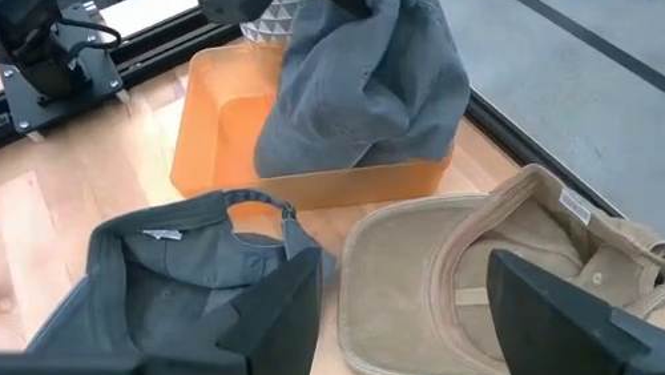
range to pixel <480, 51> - 1.780 metres
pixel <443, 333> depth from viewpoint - 0.343 metres
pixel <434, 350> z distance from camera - 0.332 metres
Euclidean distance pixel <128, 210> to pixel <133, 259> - 0.116 metres
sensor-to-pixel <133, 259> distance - 0.382 metres
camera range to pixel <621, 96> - 1.541 metres
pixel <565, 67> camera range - 1.663 metres
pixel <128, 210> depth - 0.481 metres
